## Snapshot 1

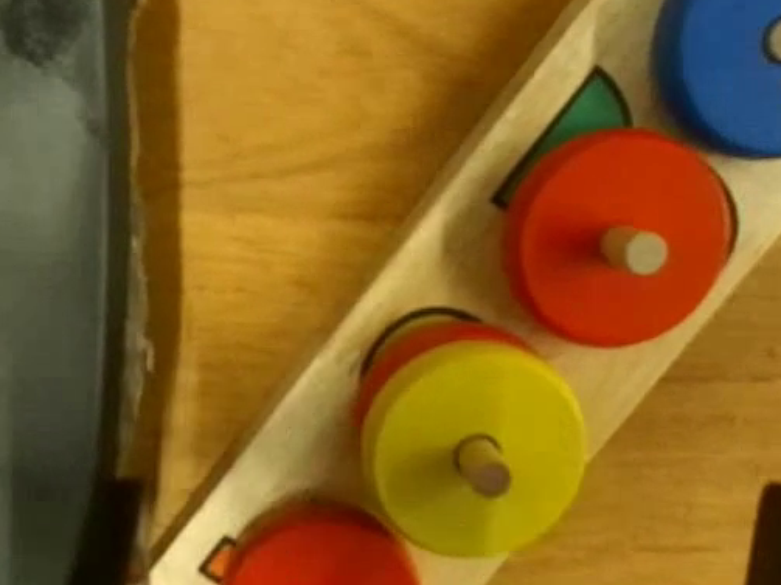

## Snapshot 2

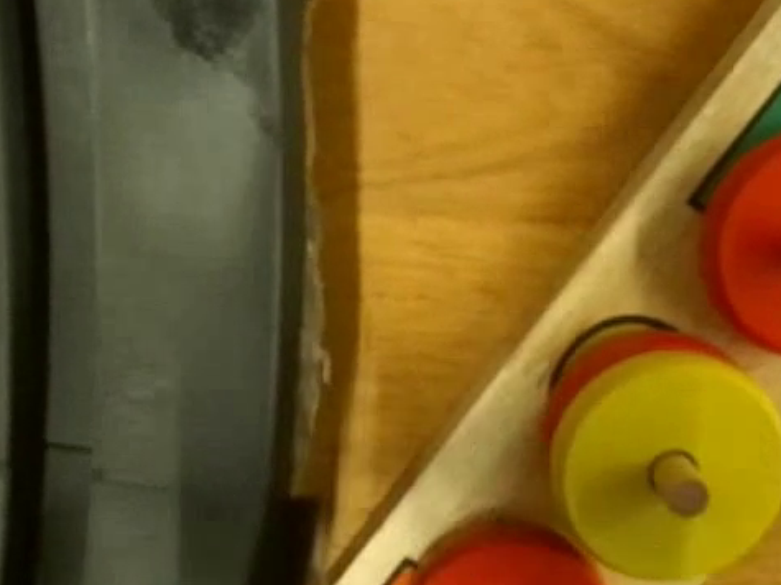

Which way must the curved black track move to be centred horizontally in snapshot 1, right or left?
Right
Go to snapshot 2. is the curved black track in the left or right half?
Left
